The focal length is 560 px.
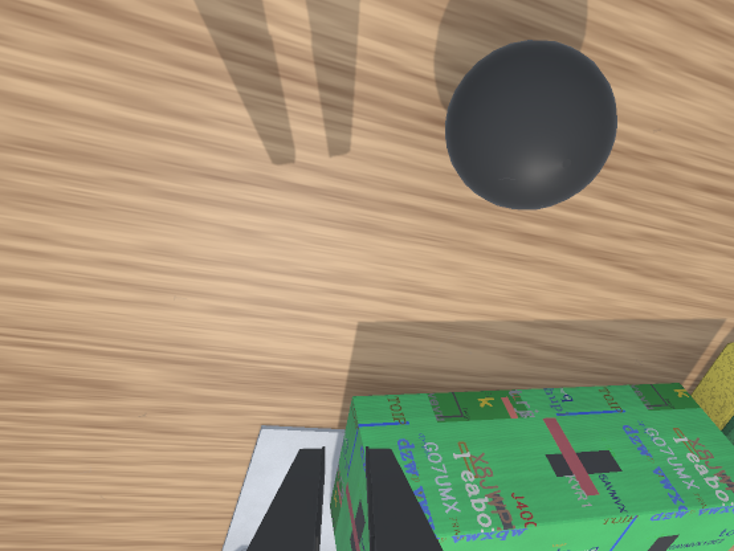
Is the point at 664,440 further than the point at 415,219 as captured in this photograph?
Yes

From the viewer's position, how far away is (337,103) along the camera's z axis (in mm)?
203

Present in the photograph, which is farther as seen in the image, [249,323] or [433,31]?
[249,323]

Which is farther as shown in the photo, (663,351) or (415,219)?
(663,351)

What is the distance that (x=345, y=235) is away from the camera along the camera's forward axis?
0.783 feet

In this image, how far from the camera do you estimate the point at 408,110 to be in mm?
210

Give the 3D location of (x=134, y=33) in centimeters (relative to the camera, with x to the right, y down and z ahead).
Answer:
(-7.5, -7.8, 17.7)

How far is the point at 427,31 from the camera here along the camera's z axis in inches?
7.64

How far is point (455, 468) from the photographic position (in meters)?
0.270

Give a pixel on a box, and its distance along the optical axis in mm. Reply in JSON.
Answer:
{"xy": [554, 482], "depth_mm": 272}

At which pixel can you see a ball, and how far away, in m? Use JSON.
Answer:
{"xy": [530, 125], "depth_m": 0.166}

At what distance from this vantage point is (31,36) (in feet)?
0.563

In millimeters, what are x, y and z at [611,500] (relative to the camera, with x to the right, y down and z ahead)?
(117, 107, 270)

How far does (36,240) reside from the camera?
21.3 cm

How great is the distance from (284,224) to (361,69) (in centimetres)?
6.9

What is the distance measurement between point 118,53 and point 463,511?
0.750ft

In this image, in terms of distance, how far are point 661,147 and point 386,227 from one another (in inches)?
4.95

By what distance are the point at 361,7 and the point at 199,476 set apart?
0.259 metres

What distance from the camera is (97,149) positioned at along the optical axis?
0.196 meters
